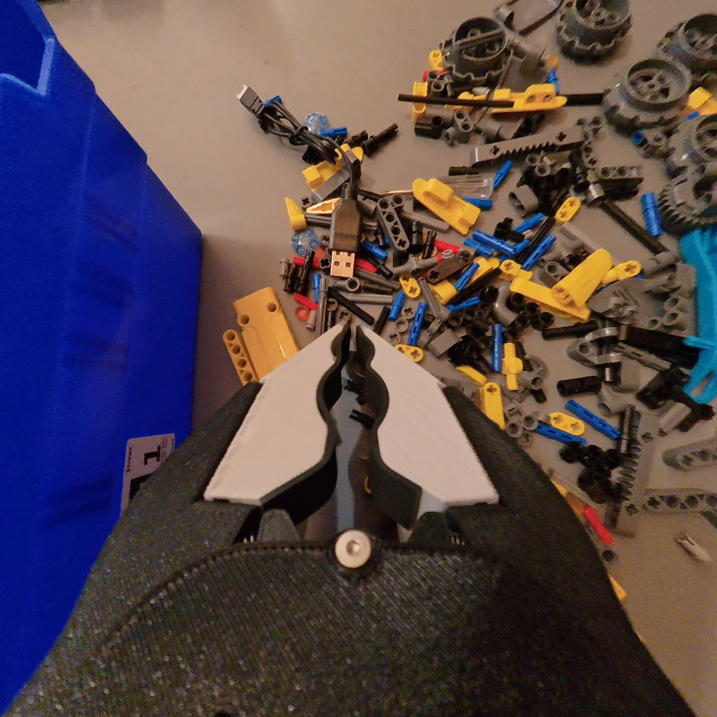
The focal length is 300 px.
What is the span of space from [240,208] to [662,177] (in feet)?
0.77

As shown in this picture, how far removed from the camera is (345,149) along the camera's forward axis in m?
0.17

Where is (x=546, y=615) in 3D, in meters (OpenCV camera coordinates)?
(0.028, 0.038, 0.045)

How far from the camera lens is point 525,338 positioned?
15.4cm

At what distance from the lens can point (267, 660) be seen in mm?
40

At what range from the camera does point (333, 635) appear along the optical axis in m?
0.04

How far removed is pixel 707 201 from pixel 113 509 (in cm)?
28.1

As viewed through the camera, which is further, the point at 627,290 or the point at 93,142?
the point at 627,290

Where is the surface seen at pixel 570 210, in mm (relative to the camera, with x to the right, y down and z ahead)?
(112, -79, 159)

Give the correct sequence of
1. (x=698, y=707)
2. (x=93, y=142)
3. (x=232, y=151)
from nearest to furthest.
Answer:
(x=93, y=142) < (x=698, y=707) < (x=232, y=151)

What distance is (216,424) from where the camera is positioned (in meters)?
0.08

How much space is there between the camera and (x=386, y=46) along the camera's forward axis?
0.629ft

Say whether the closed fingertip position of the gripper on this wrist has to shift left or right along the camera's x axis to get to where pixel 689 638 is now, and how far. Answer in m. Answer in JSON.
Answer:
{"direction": "right", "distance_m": 0.140}

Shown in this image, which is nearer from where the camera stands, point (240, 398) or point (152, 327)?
point (240, 398)

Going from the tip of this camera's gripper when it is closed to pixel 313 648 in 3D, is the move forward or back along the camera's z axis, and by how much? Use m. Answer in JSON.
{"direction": "back", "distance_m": 0.111}

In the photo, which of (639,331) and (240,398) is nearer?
(240,398)

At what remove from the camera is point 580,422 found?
0.465 feet

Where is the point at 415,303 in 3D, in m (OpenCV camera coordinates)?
(0.030, -0.030, 0.162)

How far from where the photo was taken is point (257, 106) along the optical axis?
0.18m

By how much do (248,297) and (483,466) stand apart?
0.461 ft

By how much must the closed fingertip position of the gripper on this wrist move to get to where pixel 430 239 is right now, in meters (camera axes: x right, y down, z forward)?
(0.038, -0.048, 0.006)

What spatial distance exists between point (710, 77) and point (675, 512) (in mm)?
224

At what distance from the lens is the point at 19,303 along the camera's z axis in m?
0.08

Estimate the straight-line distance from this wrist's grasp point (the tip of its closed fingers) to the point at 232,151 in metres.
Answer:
0.14

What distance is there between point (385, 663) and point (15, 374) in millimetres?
103

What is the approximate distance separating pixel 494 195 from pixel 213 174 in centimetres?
16.9

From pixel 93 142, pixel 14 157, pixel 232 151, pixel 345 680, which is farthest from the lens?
pixel 232 151
